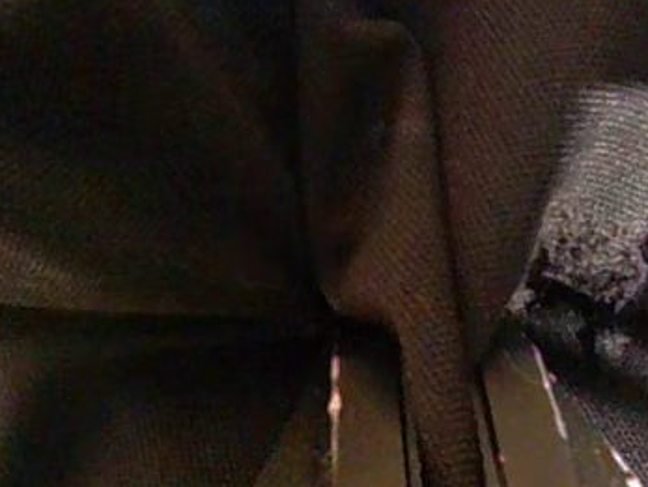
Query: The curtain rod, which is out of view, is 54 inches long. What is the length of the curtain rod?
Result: 54 inches
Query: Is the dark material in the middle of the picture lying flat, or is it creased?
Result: It is creased.
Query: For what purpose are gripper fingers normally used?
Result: They are normally used to grasp and hold objects.
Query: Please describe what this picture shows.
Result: The picture is a dim close-up of dark, creased fabric, with shiny, translucent-looking finger-like parts at the bottom and a lighter grey textile with a rough edge at the right.
Query: How far is the point at (251, 454) from me, looking through this camera? I need it in centimetres. Number only.
Result: 9.3
Query: Range to the point at (118, 139)? I need it in centimetres. Number only.
Result: 9.1
Query: I'm checking: the point at (75, 314) further than 15 centimeters from the camera?
Result: No
Query: Checking: how far is the point at (544, 0) from my camera right now? I need it in centimetres. Number only.
Result: 8.8
